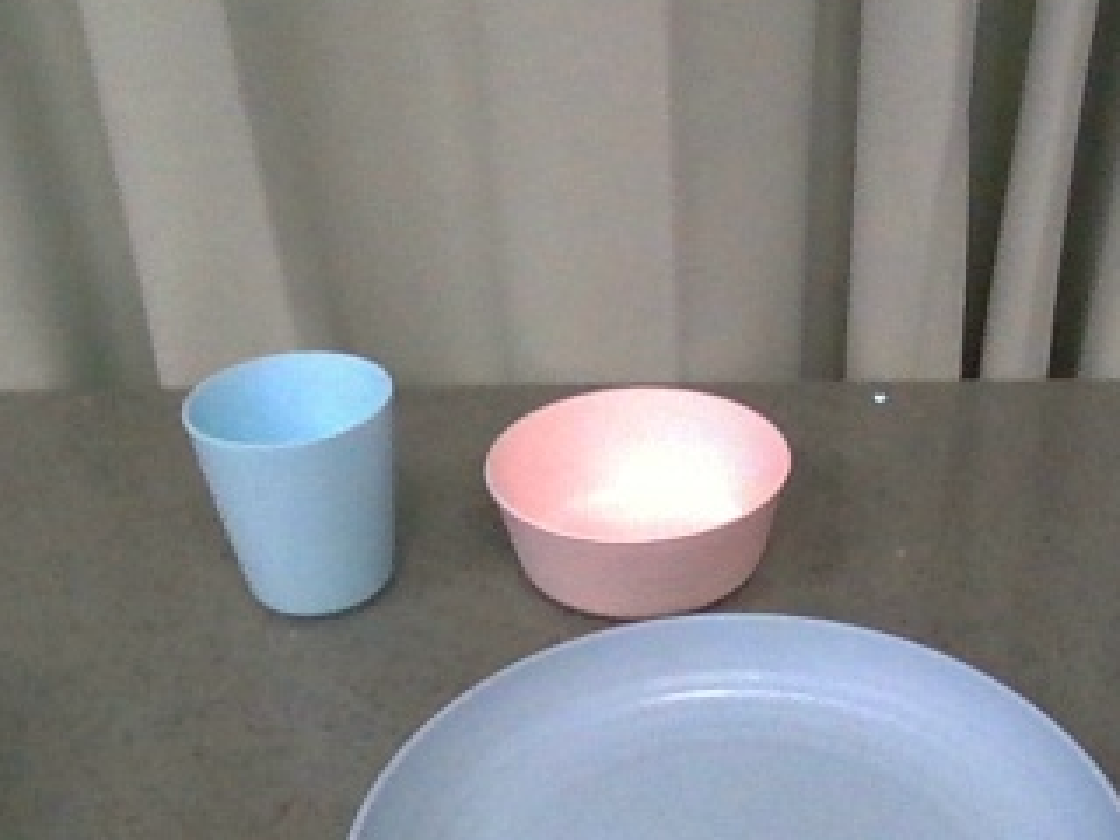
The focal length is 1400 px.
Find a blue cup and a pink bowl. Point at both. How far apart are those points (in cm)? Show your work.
Blue cup: pixel (253, 407), depth ≈ 54.3 cm
Pink bowl: pixel (635, 495), depth ≈ 59.5 cm
Offset across the image ≈ 15.0 cm
Depth offset = 59.5 - 54.3 = 5.2 cm
Distance = √(offset across the image² + depth offset²) = √(15.0² + 5.2²) = 15.9 cm
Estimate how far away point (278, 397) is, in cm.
54.8
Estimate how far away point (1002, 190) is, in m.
0.668
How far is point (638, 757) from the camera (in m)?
0.460
